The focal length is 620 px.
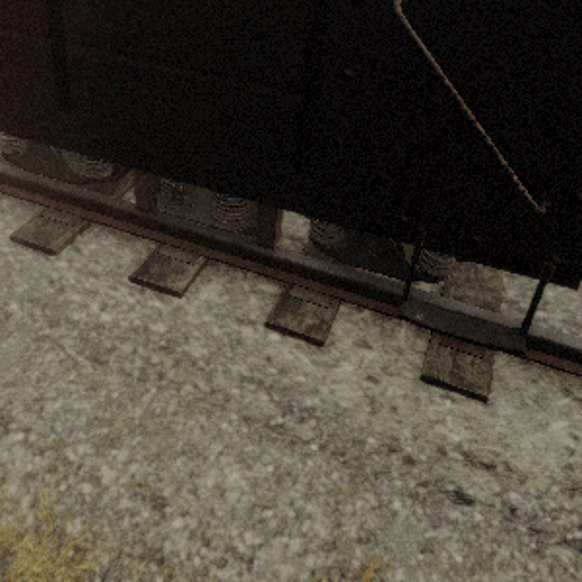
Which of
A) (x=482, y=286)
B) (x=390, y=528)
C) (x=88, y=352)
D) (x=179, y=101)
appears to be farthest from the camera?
(x=482, y=286)

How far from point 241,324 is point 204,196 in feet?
2.94

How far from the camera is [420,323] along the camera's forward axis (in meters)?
3.11

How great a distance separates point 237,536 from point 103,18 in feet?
8.44

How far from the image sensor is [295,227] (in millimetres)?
4887

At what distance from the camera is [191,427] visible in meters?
3.70

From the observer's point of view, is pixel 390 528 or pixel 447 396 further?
pixel 447 396

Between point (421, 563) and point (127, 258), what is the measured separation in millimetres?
2587

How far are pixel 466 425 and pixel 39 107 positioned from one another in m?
2.94

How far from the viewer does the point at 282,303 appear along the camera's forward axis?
4.18 meters

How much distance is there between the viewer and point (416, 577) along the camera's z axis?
3.26 m

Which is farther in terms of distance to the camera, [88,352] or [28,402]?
[88,352]

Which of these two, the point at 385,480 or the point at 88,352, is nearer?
the point at 385,480

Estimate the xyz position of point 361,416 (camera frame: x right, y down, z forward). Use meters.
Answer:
(0.39, 0.66, 3.75)

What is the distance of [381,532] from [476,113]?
2.11m

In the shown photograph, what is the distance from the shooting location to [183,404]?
150 inches

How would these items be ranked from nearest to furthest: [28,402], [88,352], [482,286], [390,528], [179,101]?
[179,101]
[390,528]
[28,402]
[88,352]
[482,286]

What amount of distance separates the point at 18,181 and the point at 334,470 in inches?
123

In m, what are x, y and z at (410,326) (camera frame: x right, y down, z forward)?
(0.77, 0.19, 4.22)

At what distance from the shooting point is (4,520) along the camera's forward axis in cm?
333

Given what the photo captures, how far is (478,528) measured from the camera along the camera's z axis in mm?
3459

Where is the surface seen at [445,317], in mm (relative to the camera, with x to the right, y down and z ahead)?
(751, 96, 3159)

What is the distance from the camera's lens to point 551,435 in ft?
12.2
